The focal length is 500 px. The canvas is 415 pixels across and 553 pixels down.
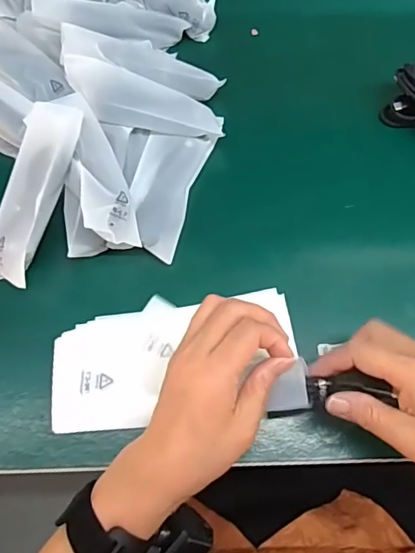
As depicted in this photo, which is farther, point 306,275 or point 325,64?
point 325,64

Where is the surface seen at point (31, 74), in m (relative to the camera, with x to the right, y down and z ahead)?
(-0.162, -0.189, 0.459)

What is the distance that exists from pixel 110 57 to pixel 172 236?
0.18 metres

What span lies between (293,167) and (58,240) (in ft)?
0.76

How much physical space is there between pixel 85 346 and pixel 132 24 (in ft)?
1.06

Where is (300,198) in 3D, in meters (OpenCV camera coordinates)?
(0.092, -0.079, 0.476)

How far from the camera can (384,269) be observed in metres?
0.44

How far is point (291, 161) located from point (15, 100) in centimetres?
26.2

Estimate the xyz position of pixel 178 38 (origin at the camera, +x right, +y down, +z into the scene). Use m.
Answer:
(-0.031, -0.261, 0.522)

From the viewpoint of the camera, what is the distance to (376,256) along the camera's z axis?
446mm

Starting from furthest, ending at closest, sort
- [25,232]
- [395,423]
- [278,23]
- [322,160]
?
1. [278,23]
2. [322,160]
3. [25,232]
4. [395,423]

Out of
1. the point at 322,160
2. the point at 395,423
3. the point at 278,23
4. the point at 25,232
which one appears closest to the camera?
the point at 395,423

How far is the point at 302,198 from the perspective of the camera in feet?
1.56

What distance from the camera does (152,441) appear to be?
12.84 inches

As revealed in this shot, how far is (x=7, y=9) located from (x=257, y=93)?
0.27m

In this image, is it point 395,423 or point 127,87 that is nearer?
point 395,423

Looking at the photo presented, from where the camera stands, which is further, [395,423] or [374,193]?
[374,193]

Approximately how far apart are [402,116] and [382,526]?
36.7cm

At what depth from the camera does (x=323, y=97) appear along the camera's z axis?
1.628ft

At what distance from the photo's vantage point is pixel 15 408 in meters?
0.42

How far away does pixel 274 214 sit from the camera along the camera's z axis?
0.47 m

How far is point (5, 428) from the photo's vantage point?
0.42m

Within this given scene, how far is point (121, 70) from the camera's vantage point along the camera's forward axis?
0.45m
